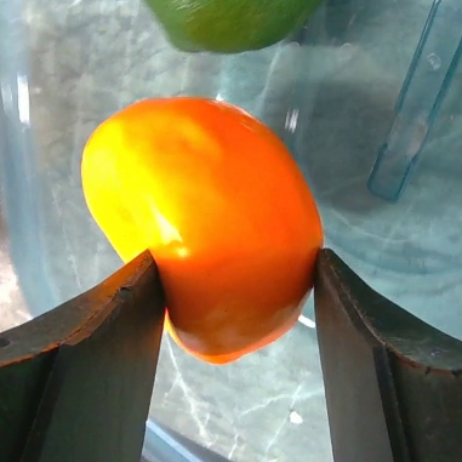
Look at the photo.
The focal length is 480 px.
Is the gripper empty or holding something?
Holding something

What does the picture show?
Two dark gripper fingers hold a shiny, rounded orange-yellow item above a clear plastic surface, with part of a green item at the top.

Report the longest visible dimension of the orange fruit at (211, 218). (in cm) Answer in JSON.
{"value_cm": 7.9}

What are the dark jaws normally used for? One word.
Grasping

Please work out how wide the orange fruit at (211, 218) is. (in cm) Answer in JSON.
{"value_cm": 4.8}

